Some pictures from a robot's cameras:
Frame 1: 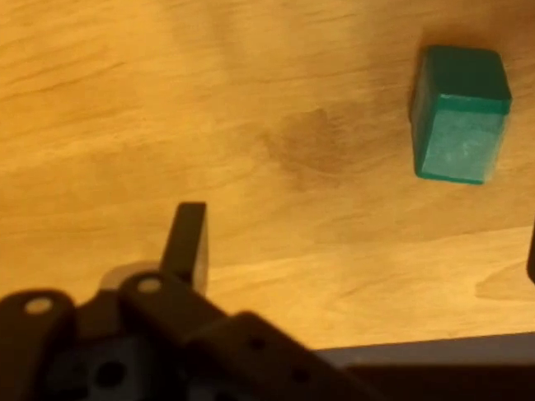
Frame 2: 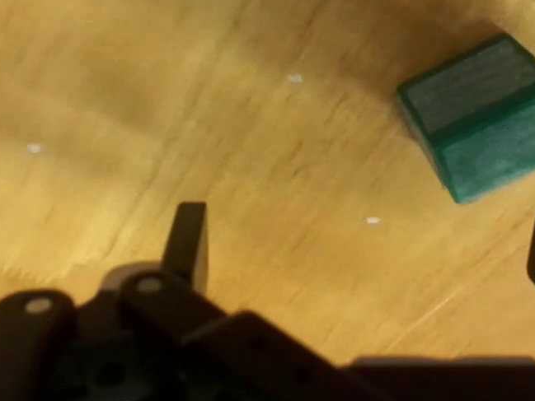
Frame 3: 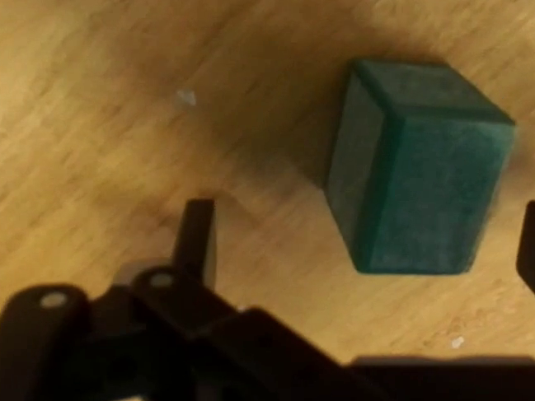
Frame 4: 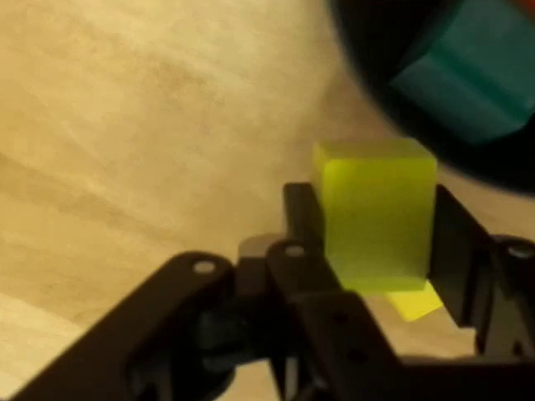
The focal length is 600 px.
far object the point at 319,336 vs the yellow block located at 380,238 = The yellow block located at 380,238.
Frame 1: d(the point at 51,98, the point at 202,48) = 70 mm.
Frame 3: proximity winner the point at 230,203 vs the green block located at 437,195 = The green block located at 437,195.
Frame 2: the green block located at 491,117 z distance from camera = 171 mm.
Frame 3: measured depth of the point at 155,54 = 142 mm.
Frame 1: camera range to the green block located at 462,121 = 186 mm.
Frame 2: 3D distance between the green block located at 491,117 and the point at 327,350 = 157 mm.
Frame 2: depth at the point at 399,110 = 208 mm.
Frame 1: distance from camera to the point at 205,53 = 222 mm.
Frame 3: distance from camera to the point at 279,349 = 90 mm.
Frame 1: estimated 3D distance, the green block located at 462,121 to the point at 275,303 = 157 mm.
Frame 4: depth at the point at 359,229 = 159 mm.
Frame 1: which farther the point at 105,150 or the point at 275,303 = The point at 275,303.
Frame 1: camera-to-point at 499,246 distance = 264 mm.
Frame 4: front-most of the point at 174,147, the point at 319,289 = The point at 319,289.
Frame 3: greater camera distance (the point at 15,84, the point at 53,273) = The point at 53,273.
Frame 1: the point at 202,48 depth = 221 mm.
